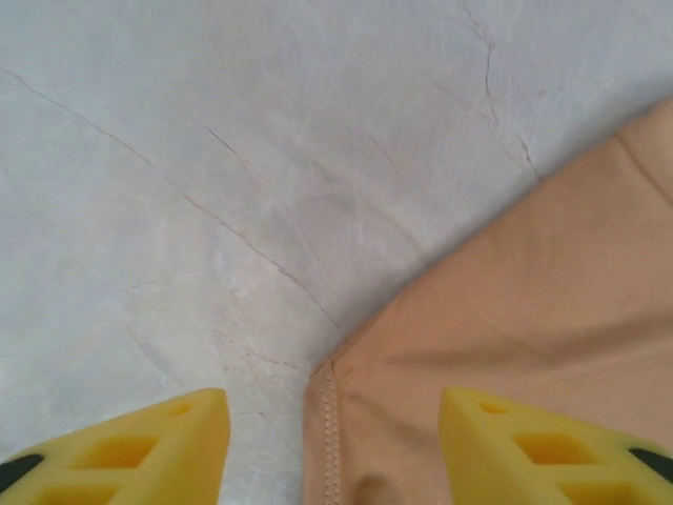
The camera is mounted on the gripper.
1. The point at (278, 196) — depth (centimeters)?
about 13.6 centimeters
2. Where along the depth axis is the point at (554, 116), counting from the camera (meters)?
about 0.138 meters
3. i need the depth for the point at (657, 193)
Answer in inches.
about 5.6 inches
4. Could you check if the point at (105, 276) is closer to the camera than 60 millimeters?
no
